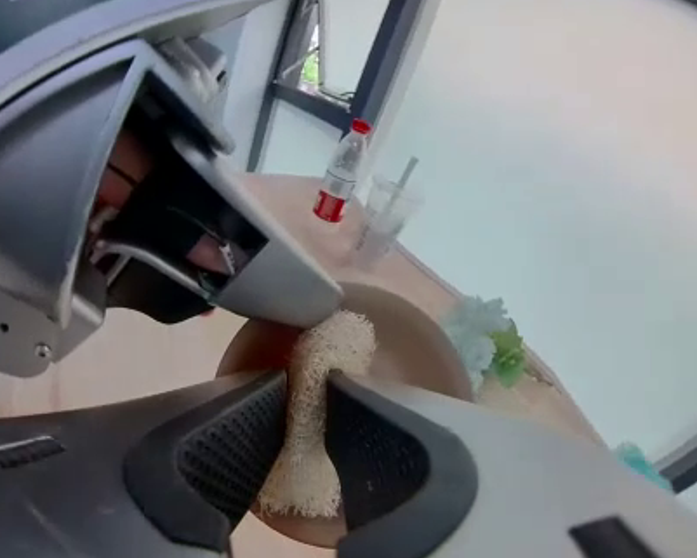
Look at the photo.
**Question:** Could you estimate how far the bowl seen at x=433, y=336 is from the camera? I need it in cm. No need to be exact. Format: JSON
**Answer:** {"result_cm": 13}

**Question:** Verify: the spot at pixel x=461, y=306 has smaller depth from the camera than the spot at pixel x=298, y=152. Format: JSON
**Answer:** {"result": true}

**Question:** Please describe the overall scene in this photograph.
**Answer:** A gripper with dark ridged pads holds a pale, fibrous object above a round brown bowl on a light wooden table. A clear bottle with a red cap, a transparent cup with a straw, and pale blue flowers with green leaves are also on the table. A pale wall and a dark-framed window are visible in the background.

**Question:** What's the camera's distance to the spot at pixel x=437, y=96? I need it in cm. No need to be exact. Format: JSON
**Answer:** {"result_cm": 77}

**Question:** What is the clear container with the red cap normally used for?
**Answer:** Holding a drink

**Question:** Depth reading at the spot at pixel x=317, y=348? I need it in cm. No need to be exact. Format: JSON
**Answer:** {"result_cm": 12}

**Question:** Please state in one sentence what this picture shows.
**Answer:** The picture shows a gripper holding a pale, fibrous scrubber over a brown bowl on a table.

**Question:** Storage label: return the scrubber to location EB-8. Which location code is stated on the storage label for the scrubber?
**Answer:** EB-8

